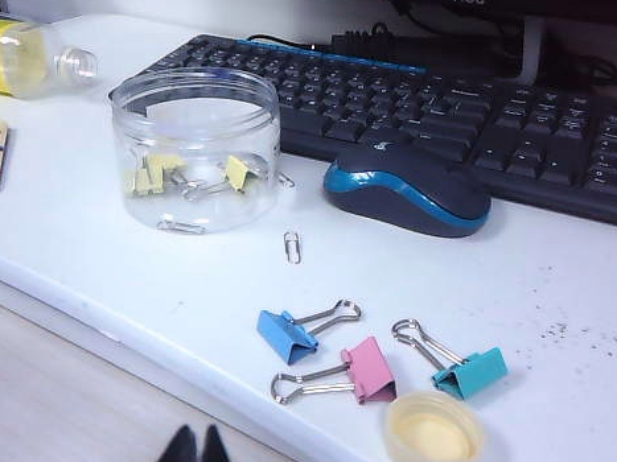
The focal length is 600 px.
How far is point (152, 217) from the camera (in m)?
0.352
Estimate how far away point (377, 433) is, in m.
0.227
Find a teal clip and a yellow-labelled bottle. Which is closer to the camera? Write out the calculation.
Teal clip: pixel (472, 372), depth ~ 23.7 cm
Yellow-labelled bottle: pixel (17, 57), depth ~ 50.5 cm
Comparison: 23.7 < 50.5
Closer to the camera: teal clip
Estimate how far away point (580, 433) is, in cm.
22.6
